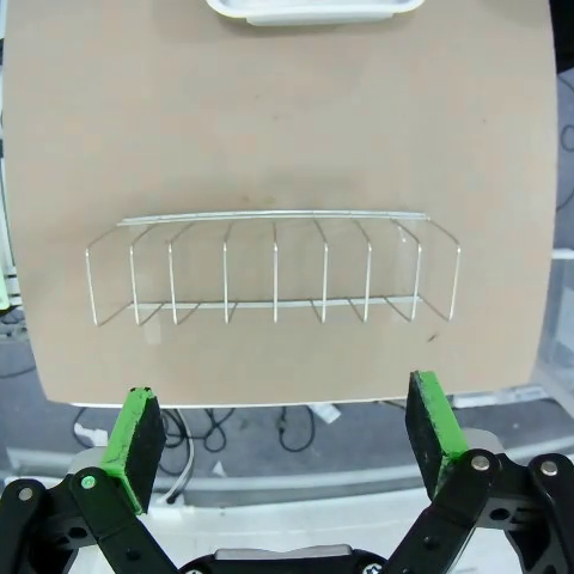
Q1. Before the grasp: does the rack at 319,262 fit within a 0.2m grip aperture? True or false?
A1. true

